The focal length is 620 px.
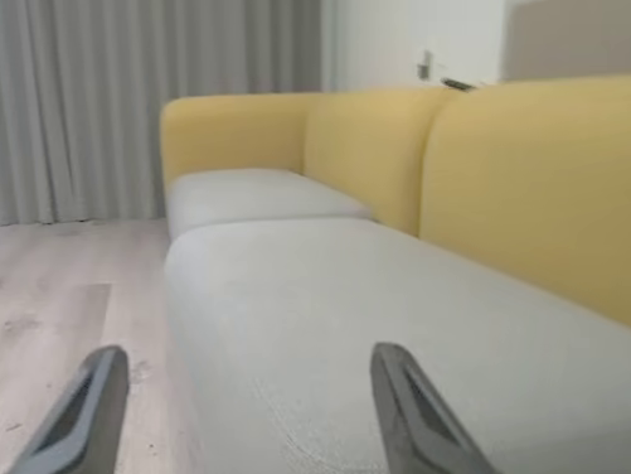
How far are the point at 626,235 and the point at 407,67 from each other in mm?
1707

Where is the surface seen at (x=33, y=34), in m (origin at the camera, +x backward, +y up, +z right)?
(-3.264, 1.080, -1.503)

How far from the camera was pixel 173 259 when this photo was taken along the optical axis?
54.21 inches

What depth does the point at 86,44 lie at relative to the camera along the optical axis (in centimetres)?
334.5

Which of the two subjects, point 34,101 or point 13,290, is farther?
point 34,101

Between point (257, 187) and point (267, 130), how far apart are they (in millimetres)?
675

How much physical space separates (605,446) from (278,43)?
3330 millimetres

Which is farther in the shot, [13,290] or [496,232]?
[13,290]

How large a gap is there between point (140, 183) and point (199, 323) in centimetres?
272.8

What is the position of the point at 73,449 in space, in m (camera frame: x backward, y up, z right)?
(-0.076, -0.028, -0.032)

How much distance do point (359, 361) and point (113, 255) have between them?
2217mm

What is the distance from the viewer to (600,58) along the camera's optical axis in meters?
1.52

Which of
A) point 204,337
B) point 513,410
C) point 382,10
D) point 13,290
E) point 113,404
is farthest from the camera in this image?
point 382,10

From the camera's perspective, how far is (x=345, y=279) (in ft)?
3.32

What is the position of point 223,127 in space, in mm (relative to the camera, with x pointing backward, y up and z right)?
(-2804, 484, -417)

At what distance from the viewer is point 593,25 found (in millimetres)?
1545

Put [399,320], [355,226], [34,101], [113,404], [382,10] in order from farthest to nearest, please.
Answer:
[34,101] > [382,10] > [355,226] > [399,320] > [113,404]

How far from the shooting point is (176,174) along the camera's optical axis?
111.88 inches

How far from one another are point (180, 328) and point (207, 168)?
1772 millimetres

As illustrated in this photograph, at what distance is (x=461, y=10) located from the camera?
2.12 m

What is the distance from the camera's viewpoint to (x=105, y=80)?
3402mm

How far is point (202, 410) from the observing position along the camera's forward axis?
877 mm

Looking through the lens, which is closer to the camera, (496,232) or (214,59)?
(496,232)
